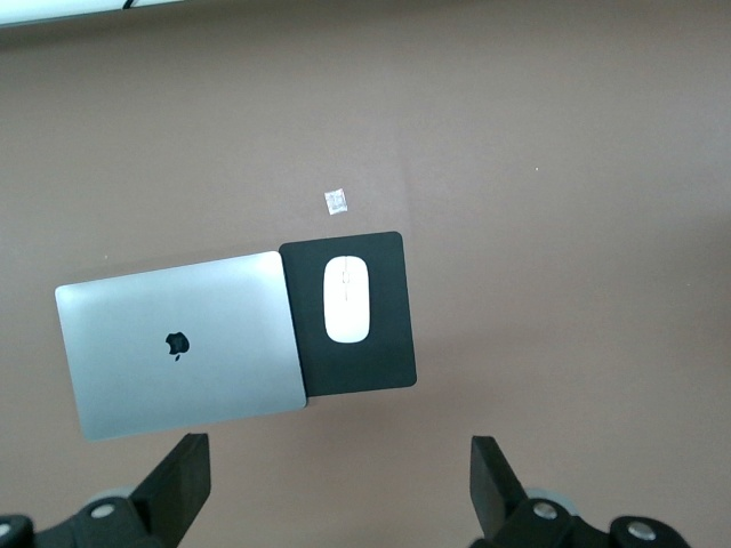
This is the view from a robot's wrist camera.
Input: To blur out the laptop for privacy, which half of the image can stay sharp, right or left?
a: right
b: left
Output: a
Input: If this photo were rotated 90 degrees clockwise, would the laptop end up nearer the bottom or top?
a: top
b: bottom
Output: a
Input: Should the robot plan a wider path for the laptop than for the mouse?
a: no
b: yes
Output: b
Input: True or false: the laptop is not larger than the mouse in real life?
a: true
b: false
Output: b
